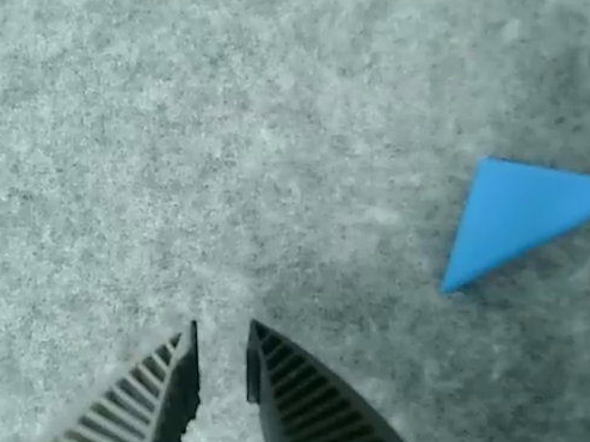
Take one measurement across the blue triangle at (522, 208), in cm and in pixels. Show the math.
Physical size ≈ 2.1 cm
Opposite edges: (497, 159), (540, 243)
Size in the image = √((540 - 497)² + (243 - 159)²) = 94 px
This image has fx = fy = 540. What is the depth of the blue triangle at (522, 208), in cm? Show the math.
Depth = focal length × physical size / size in the image = 540 × 2.1 / 94 = 12.1 cm
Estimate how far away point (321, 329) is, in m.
0.133
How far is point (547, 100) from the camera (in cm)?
12.6
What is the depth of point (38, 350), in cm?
15.2
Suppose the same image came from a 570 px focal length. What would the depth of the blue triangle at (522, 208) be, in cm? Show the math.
Depth = focal length × physical size / size in the image = 570 × 2.1 / 94 = 12.7 cm
